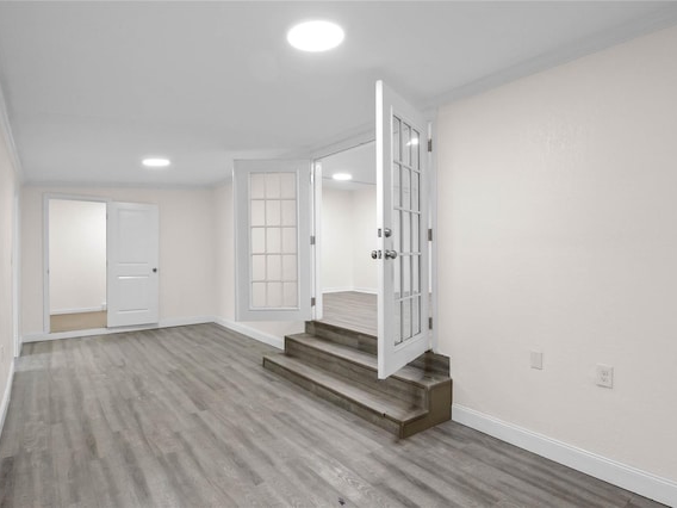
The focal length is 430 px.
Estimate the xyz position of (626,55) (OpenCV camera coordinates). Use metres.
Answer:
(1.44, -0.99, 2.10)

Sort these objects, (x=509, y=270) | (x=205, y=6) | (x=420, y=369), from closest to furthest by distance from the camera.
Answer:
(x=205, y=6) < (x=509, y=270) < (x=420, y=369)

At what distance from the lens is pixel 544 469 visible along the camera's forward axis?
91.1 inches

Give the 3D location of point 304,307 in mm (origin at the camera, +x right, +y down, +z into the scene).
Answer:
(-359, 563, 4533)

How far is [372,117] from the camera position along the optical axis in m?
3.41

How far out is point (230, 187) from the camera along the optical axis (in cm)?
636

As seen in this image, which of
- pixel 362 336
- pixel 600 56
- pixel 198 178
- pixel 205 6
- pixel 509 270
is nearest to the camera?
pixel 205 6

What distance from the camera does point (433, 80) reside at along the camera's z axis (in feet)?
8.79

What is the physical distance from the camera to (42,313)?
6013 mm

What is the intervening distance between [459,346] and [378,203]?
1.21 m

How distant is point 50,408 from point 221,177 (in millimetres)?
3652

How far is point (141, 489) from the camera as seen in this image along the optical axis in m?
2.22

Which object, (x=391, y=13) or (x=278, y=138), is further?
(x=278, y=138)

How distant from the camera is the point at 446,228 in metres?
2.99

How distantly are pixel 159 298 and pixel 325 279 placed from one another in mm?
2888

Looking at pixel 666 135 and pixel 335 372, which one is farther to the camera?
pixel 335 372

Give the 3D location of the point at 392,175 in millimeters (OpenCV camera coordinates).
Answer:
(329, -472, 2569)

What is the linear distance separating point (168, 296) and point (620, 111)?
6.50 m

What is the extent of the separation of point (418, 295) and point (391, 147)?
1.06m

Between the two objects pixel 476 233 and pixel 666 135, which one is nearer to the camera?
pixel 666 135

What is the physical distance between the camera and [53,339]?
19.9ft

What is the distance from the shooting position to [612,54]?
2147mm

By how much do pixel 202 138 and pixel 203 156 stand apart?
824 millimetres
